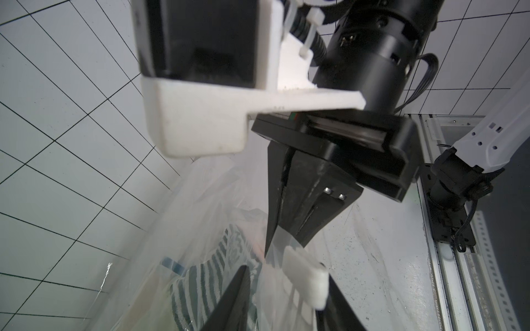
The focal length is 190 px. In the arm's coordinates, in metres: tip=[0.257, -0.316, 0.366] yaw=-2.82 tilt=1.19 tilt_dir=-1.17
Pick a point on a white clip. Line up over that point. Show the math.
White clip: at (305, 279)
Where the gripper would land: (309, 319)
Gap right in the image ≈ 0.017 m, after correcting for the viewing angle (in raw pixels, the point is left of the landing spot)
Gap up in the image ≈ -0.008 m, after correcting for the viewing angle (in raw pixels, the point is above the landing spot)
Image right, in the arm's axes = (cos(yaw), sin(yaw)) = (cos(-2.82), sin(-2.82)) = (-0.949, -0.316)
Image up, in the arm's axes = (-sin(yaw), cos(yaw)) = (0.316, -0.949)
Move = gap right · image right + gap up · image up = 0.017 · (-0.949, -0.316) + (-0.008) · (0.316, -0.949) = (-0.019, 0.002) m
Goal = tip + move = (0.257, -0.316) + (-0.019, 0.002) = (0.238, -0.314) m
Distance to move = √((-0.019)² + 0.002²) = 0.019 m
Lined up already (within 0.02 m)? 0.019 < 0.02, so yes
